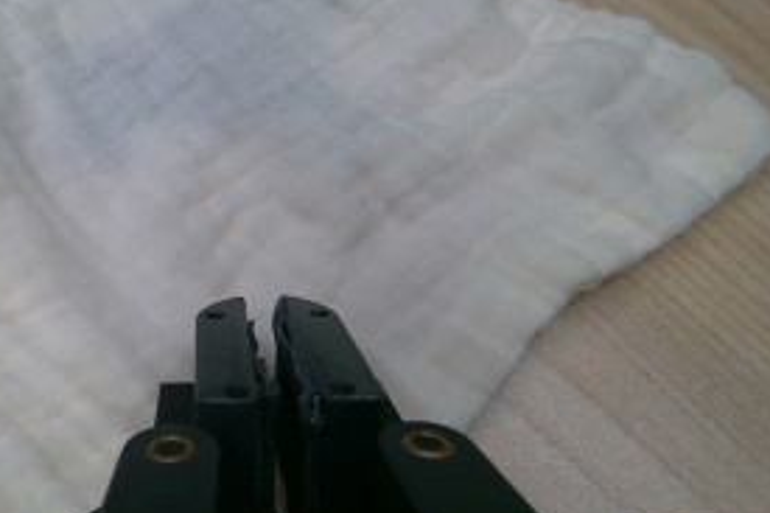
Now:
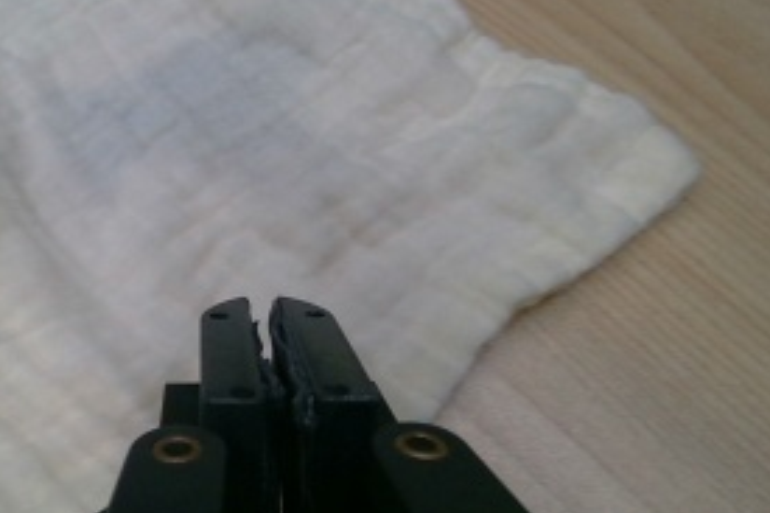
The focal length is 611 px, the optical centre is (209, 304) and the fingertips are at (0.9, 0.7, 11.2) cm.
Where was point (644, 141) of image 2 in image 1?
[720, 103]
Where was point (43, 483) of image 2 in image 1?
[44, 480]
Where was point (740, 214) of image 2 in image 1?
out of view
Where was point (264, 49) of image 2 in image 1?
out of view
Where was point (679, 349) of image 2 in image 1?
[756, 339]
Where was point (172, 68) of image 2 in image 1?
[188, 20]
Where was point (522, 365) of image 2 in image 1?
[578, 356]
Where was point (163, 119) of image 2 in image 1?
[179, 76]
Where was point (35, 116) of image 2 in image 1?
[37, 70]
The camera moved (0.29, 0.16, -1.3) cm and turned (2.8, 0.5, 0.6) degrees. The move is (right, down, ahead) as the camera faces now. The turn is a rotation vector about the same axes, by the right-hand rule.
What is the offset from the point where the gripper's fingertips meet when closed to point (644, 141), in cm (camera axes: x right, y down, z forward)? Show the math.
Same point in image 1: (720, 103)
Lens distortion: small
Without the rotation = (720, 103) rotated by (-2.8, -0.5, -0.6) degrees = (702, 132)
Disparity in x = 702 − 644 = 58 px
Pixels from centre = 702 − 209 = 493 px
Depth = (focal length × move right − pixels from centre × move ahead) ÷ disparity = (611 × 0.29 − 493 × (-1.3)) ÷ 58 = (177.19 − (-640.9)) ÷ 58 = 818.09 ÷ 58 = 14.1 cm
Right of the camera ≈ 10.2 cm
Down from the camera ≈ -3.8 cm
From the fingertips = (right, down, depth) − fingertips = (10.2, -3.8, 14.1) − (0.9, 0.7, 11.2) = (9.3, -4.5, 2.9) cm
Between the fingers? no
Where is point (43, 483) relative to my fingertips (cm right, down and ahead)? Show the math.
Same point in image 1: (44, 480)
Lens distortion: small
Without the rotation = (44, 480) rotated by (-2.8, -0.5, -0.6) degrees = (38, 515)
Disparity in y = 515 − 483 = 32 px
Pixels from centre = 515 − 304 = 211 px
Depth = (focal length × move down − pixels from centre × move ahead) ÷ disparity = (611 × 0.16 − 211 × (-1.3)) ÷ 32 = (97.76 − (-274.3)) ÷ 32 = 372.06 ÷ 32 = 11.6 cm
Right of the camera = (x − centre x) × depth ÷ focal length = (43 − 209) × 11.6 ÷ 611 = -3.2 cm
Down from the camera = (y − centre y) × depth ÷ focal length = (483 − 304) × 11.6 ÷ 611 = 3.4 cm
From the fingertips = (right, down, depth) − fingertips = (-3.2, 3.4, 11.6) − (0.9, 0.7, 11.2) = (-4.1, 2.7, 0.4) cm
Between the fingers? no
